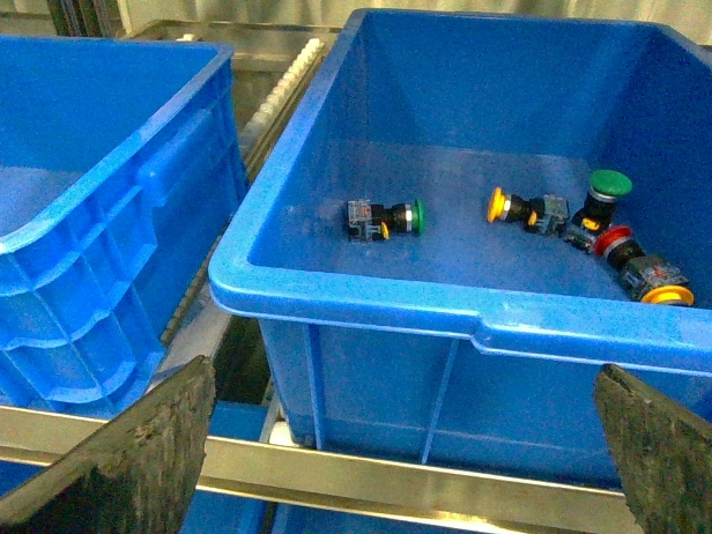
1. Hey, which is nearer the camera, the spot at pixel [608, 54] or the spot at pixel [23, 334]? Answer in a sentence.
Between the spot at pixel [23, 334] and the spot at pixel [608, 54], the nearer to the camera turns out to be the spot at pixel [23, 334].
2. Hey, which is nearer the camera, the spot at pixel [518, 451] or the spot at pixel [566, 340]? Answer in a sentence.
Between the spot at pixel [566, 340] and the spot at pixel [518, 451], the nearer to the camera turns out to be the spot at pixel [566, 340].
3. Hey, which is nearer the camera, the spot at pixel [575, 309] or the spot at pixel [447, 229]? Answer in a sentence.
Between the spot at pixel [447, 229] and the spot at pixel [575, 309], the nearer to the camera turns out to be the spot at pixel [575, 309].
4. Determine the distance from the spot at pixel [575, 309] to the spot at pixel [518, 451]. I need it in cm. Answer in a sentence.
From the spot at pixel [575, 309] to the spot at pixel [518, 451] it is 14.1 cm.
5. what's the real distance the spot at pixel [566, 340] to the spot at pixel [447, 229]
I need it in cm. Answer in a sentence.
The estimated distance from the spot at pixel [447, 229] to the spot at pixel [566, 340] is 34.5 cm.
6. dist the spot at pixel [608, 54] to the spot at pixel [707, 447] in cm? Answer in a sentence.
The actual distance between the spot at pixel [608, 54] and the spot at pixel [707, 447] is close to 61.3 cm.
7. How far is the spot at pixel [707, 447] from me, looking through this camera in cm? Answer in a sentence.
The z-distance from the camera to the spot at pixel [707, 447] is 7.2 cm.
